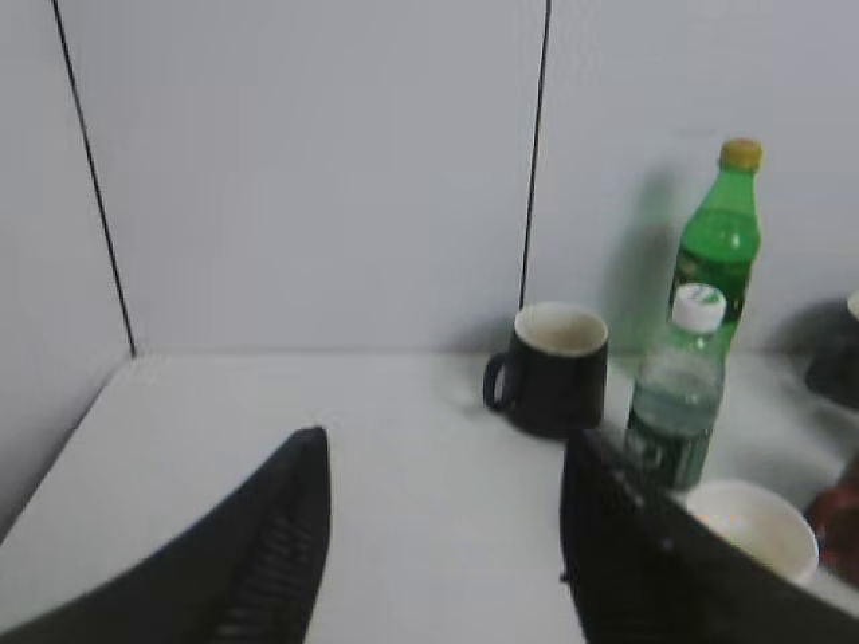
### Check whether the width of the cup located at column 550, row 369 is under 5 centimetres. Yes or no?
no

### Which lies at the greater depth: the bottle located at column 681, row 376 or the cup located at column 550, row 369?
The farther one is the cup.

